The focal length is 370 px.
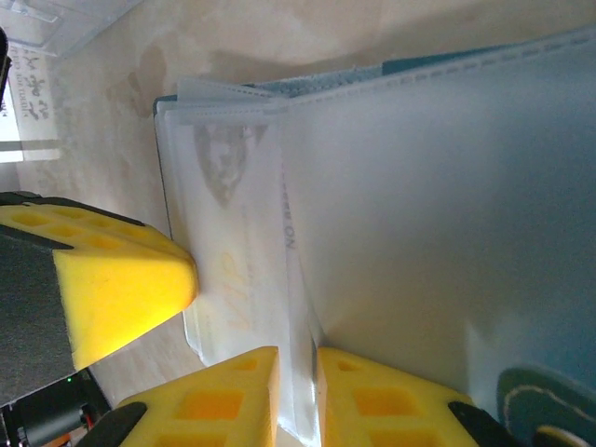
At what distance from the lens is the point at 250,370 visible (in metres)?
0.08

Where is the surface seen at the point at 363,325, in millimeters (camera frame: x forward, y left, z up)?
(79, -14, -21)

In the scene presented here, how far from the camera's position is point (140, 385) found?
0.26m

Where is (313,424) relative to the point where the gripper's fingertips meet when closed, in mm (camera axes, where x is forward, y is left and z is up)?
(1, -3, -16)

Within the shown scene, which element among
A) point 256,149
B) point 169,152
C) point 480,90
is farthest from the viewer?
point 169,152

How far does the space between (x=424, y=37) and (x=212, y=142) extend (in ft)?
0.19

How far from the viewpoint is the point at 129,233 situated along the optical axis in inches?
5.22

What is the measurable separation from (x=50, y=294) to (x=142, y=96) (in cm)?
9.7

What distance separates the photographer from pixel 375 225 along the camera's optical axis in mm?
70

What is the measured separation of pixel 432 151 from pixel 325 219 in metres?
0.03

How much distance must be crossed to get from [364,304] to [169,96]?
100mm

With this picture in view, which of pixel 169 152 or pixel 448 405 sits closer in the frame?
pixel 448 405

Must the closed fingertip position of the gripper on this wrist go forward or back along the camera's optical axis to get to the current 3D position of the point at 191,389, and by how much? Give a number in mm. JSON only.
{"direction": "back", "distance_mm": 24}

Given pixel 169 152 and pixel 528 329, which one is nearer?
pixel 528 329

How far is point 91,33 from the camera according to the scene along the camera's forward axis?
0.623 ft

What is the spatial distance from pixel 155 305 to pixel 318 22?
9.2cm

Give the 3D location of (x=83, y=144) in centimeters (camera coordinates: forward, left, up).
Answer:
(24.5, 14.5, 5.6)

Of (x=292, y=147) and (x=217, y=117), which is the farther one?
(x=217, y=117)

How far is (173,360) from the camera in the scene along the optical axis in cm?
19.7

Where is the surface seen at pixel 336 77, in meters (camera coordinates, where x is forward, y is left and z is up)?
(0.077, -0.008, 0.031)

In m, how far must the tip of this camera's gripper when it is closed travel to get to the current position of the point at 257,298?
0.02

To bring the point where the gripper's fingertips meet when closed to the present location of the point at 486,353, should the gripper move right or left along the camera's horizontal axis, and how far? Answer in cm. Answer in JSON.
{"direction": "right", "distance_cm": 3.4}

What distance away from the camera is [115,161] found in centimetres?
20.2

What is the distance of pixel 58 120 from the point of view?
0.28 meters

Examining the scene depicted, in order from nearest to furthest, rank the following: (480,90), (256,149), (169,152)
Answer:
(480,90)
(256,149)
(169,152)

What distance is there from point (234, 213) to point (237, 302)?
27 millimetres

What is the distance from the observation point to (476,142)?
6.1 cm
